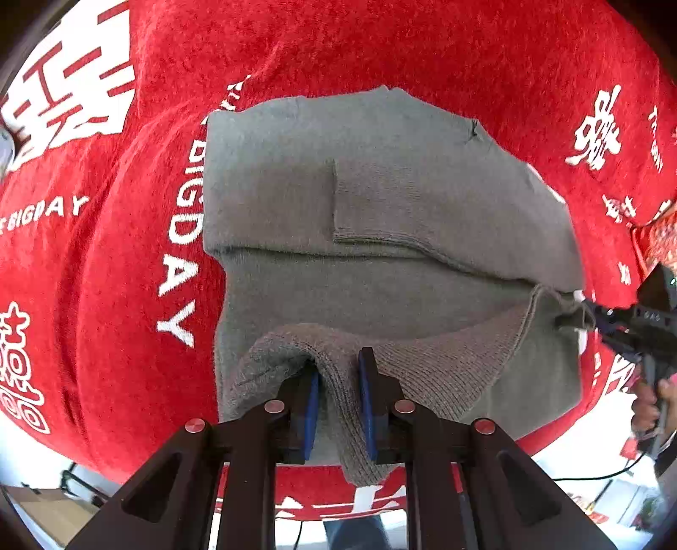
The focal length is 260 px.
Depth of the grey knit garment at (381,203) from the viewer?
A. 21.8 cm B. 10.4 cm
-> A
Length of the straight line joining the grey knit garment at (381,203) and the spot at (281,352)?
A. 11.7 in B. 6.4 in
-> B
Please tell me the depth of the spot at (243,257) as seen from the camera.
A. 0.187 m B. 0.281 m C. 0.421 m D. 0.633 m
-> A
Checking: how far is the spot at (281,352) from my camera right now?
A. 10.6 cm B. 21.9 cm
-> A
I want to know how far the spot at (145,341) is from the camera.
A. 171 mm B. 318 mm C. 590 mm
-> A
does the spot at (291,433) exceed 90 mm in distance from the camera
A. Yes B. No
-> B
